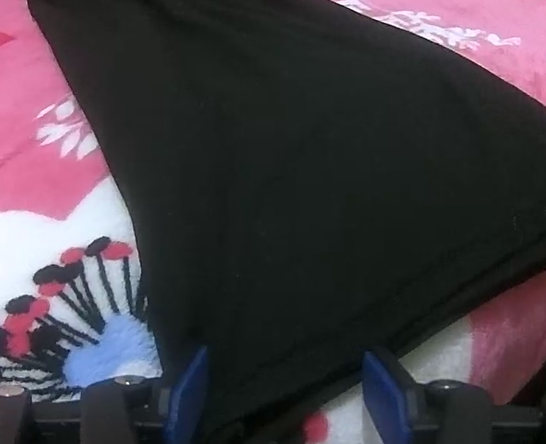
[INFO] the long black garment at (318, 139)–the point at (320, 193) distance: 3.5 cm
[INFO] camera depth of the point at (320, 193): 21.8 cm
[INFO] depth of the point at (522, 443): 8.7 cm
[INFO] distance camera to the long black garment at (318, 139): 24.3 cm
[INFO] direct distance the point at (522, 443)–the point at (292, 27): 31.5 cm
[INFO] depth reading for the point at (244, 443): 14.9 cm
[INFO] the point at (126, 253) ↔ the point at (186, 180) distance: 4.5 cm
